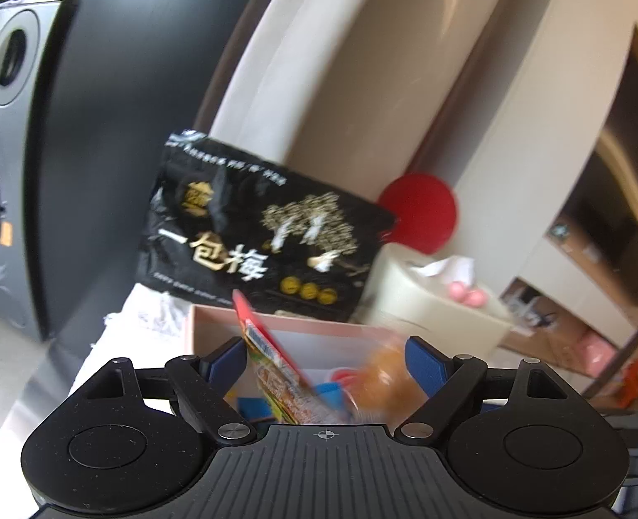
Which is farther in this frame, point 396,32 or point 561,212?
point 561,212

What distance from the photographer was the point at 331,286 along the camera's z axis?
12.58 inches

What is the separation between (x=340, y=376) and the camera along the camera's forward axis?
0.271 meters

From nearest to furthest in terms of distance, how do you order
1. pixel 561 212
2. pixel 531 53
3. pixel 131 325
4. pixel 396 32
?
pixel 131 325
pixel 396 32
pixel 531 53
pixel 561 212

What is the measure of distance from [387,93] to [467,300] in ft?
1.655

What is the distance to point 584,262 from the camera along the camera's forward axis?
1.136 metres

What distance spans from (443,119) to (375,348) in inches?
40.97

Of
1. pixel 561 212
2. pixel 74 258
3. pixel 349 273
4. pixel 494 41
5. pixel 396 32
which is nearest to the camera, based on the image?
pixel 349 273

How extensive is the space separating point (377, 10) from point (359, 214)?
0.543 meters

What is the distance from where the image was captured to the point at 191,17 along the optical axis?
0.267 m

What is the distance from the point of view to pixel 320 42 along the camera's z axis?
270 mm

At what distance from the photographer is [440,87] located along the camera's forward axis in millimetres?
630

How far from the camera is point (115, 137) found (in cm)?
35.0

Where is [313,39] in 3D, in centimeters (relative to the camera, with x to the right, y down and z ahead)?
(-0.7, -23.2, 26.9)

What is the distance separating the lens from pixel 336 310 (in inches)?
12.73

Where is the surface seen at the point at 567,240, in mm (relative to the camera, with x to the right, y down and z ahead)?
(1121, -90, 1076)

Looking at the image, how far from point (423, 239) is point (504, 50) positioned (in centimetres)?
81.7

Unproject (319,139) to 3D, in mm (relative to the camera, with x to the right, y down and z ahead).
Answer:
(1, -264, 654)

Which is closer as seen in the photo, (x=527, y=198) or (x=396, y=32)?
(x=396, y=32)

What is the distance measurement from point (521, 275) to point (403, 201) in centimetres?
73.3

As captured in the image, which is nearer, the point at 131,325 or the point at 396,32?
the point at 131,325

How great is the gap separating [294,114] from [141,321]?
0.262m

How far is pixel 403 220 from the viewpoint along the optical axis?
664mm
